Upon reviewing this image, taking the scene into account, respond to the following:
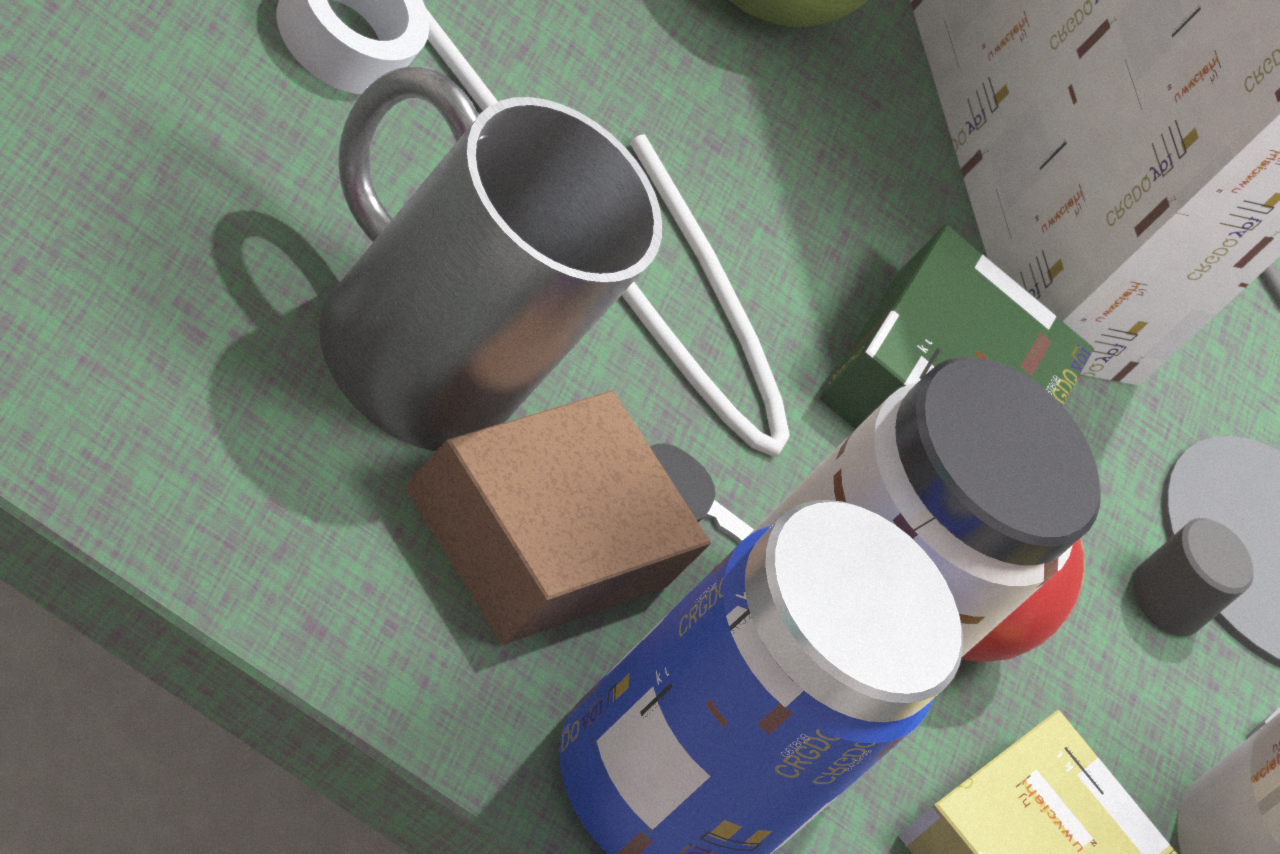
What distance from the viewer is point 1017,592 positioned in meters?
1.272

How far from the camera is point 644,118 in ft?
4.824

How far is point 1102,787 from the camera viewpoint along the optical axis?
1369 millimetres

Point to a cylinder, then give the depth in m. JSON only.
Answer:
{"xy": [1193, 577], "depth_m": 1.446}

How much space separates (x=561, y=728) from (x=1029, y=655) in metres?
0.206

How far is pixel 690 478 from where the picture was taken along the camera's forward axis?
137.5 centimetres

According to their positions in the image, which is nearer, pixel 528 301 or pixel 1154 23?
pixel 528 301

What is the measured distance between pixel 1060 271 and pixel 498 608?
0.300m

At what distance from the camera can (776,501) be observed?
1.396 m

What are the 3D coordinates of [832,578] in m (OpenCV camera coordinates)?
(0.055, 0.043, 1.208)

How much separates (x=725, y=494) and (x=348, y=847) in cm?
68.7

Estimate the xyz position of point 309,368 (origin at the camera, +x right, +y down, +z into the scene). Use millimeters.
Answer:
(-103, -18, 1315)

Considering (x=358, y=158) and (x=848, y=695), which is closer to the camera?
(x=848, y=695)

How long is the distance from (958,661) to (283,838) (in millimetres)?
841

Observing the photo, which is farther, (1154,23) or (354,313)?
(1154,23)

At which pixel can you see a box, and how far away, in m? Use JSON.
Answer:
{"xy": [556, 515], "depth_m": 1.295}

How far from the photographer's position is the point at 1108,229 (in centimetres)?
147.3

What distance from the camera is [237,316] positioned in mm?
1311

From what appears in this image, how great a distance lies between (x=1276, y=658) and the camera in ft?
4.870
